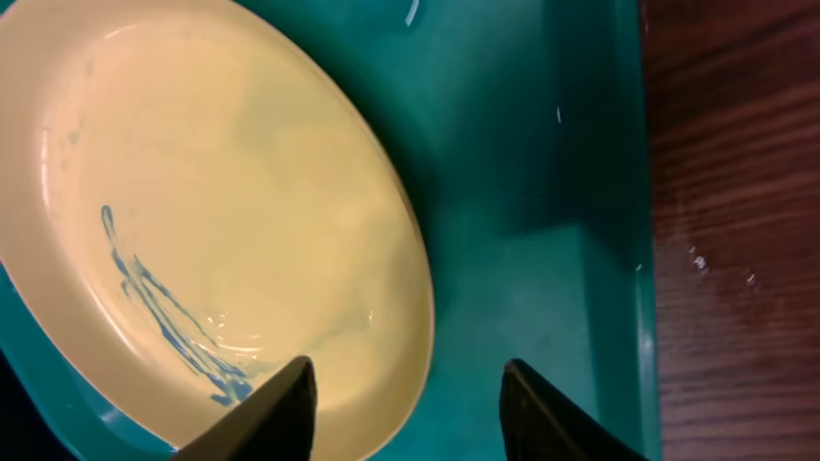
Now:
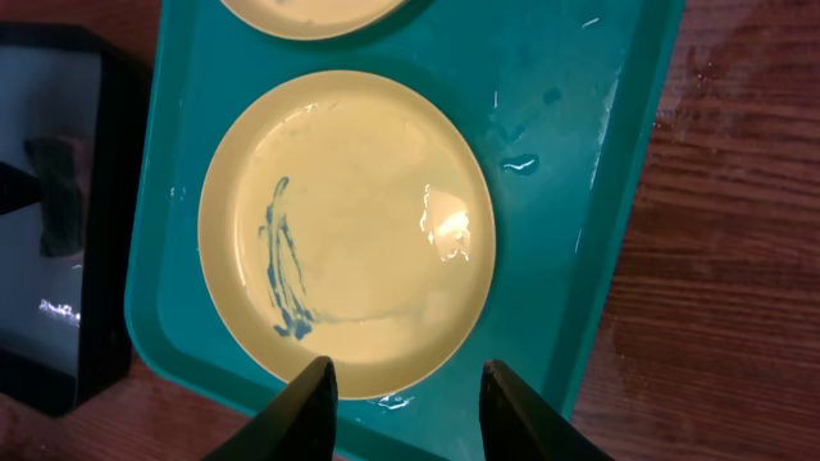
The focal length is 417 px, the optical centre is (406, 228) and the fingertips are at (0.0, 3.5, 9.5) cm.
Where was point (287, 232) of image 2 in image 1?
[151, 277]
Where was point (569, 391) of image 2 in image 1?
[640, 361]
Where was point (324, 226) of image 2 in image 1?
[186, 251]
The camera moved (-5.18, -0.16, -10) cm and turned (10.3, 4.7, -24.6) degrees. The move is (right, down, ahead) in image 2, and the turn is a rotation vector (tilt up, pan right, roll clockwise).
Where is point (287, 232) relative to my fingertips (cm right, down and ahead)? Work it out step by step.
In image 1: (151, 277)
Lens distortion: small
Corrected for the turn = (151, 277) rotated by (-10.3, -4.7, 24.6) degrees = (85, 230)
Parallax in x = 85 − 287 = -202 px
Pixels from centre = 85 − 406 = -321 px
Depth = (focal length × move right − pixels from centre × move ahead) ÷ parallax = (417 × (-5.18) − (-321) × (-10)) ÷ (-202) = (-2160.06 − 3210) ÷ (-202) = -5370.06 ÷ (-202) = 26.6 cm
Right of the camera = (x − centre x) × depth ÷ focal length = (287 − 406) × 26.6 ÷ 417 = -7.6 cm
Down from the camera = (y − centre y) × depth ÷ focal length = (232 − 228) × 26.6 ÷ 417 = 0.3 cm
From the fingertips = (right, down, depth) − fingertips = (-7.6, 0.3, 26.6) − (0.0, 3.5, 9.5) = (-7.6, -3.2, 17.1) cm
Would closing now pinch that exact spot? no
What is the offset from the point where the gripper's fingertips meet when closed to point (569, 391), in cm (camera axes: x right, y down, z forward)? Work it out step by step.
In image 1: (640, 361)
Lens distortion: small
Corrected for the turn = (640, 361) rotated by (-10.3, -4.7, 24.6) degrees = (522, 527)
Parallax in y = 527 − 391 = 136 px
Pixels from centre = 527 − 228 = 299 px
Depth = (focal length × move down − pixels from centre × move ahead) ÷ parallax = (417 × (-0.16) − 299 × (-10)) ÷ 136 = (-66.72 − (-2990)) ÷ 136 = 2923.28 ÷ 136 = 21.5 cm
Right of the camera = (x − centre x) × depth ÷ focal length = (569 − 406) × 21.5 ÷ 417 = 8.4 cm
Down from the camera = (y − centre y) × depth ÷ focal length = (391 − 228) × 21.5 ÷ 417 = 8.4 cm
From the fingertips = (right, down, depth) − fingertips = (8.4, 8.4, 21.5) − (0.0, 3.5, 9.5) = (8.4, 4.9, 12.0) cm
Would closing now pinch that exact spot? no
